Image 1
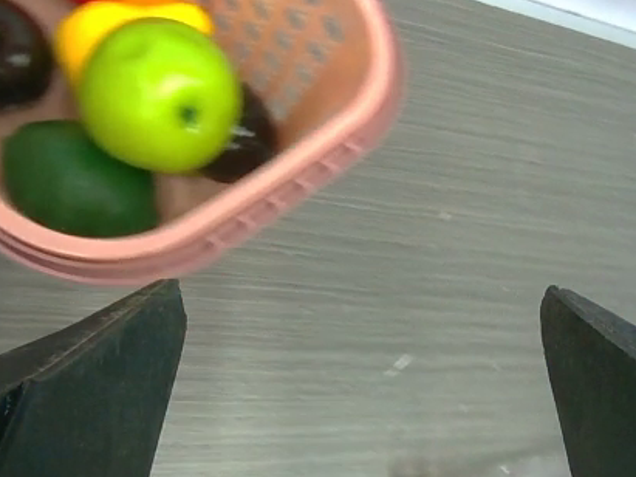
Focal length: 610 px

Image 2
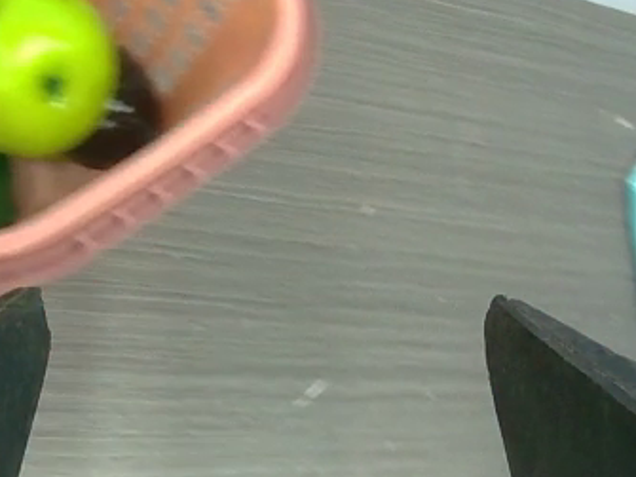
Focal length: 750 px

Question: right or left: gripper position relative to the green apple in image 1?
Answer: right

